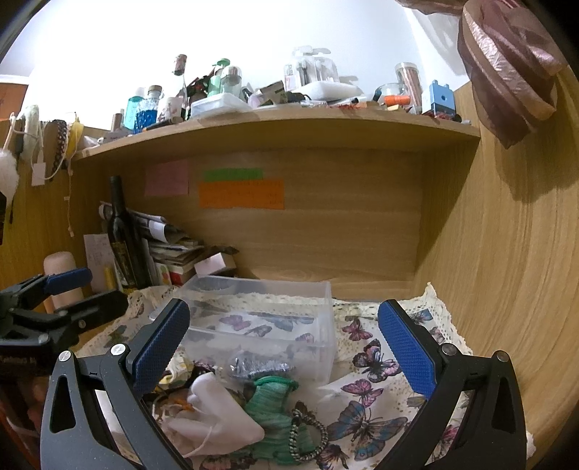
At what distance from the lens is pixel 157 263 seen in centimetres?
42.2

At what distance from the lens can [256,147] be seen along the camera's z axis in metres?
0.427

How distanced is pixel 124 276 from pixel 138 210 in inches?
10.02

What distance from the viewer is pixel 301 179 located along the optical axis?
46.4 centimetres

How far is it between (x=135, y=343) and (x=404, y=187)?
1.673 feet

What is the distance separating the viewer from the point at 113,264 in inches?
15.86

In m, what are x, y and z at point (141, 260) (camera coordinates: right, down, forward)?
(-0.295, 0.044, 0.394)

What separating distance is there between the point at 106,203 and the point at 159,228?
18.1cm

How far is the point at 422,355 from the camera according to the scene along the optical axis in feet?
0.203

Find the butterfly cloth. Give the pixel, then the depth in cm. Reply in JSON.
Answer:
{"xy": [366, 419], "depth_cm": 17.4}

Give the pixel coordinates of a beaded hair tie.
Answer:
(308, 434)

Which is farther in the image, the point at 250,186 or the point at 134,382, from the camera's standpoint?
the point at 250,186

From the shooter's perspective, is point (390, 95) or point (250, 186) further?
point (250, 186)

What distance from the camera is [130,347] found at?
6.2cm

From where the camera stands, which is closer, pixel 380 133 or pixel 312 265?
pixel 380 133

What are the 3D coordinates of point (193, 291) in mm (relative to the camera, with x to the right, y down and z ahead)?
(-173, 98, 392)

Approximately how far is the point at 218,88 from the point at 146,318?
0.478 metres

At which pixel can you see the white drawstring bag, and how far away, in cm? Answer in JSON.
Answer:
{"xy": [214, 423], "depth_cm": 13.1}

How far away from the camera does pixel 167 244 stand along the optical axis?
435 millimetres

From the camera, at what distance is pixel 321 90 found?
25.6cm
